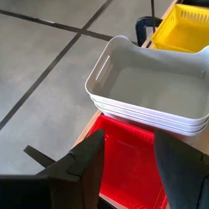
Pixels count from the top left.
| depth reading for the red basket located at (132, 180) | 36 centimeters |
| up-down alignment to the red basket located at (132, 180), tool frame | down: 20 centimeters |
